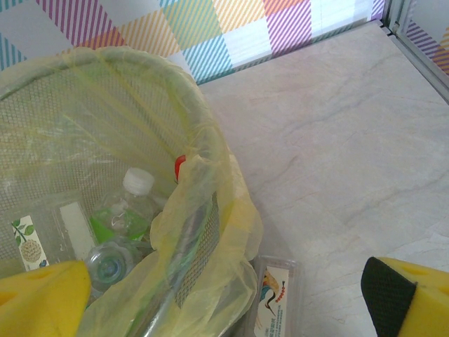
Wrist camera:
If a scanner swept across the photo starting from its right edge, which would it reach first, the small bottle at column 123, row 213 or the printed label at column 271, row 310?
the printed label
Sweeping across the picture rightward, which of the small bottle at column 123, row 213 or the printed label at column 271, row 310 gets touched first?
the small bottle
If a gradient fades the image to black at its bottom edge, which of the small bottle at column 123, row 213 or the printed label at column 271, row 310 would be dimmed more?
the printed label
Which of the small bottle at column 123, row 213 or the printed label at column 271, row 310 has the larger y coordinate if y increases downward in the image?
the printed label
